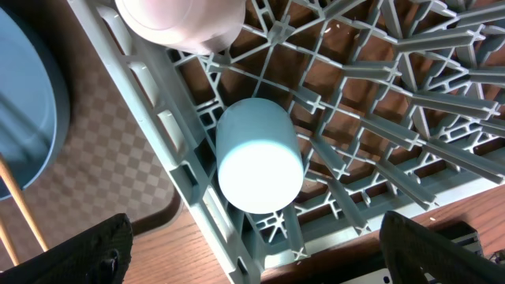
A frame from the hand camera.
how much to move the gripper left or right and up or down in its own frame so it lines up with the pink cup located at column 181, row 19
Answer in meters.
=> The alignment correction needed for the pink cup located at column 181, row 19 in the gripper's frame is 0.039 meters left and 0.074 meters up.
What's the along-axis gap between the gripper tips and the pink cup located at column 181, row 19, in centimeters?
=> Close to 8.7 centimeters.
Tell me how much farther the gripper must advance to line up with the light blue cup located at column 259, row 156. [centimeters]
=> About 7.4 centimeters along the axis.
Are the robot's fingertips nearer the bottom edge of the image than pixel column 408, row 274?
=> No.
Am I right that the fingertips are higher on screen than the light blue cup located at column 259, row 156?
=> No.
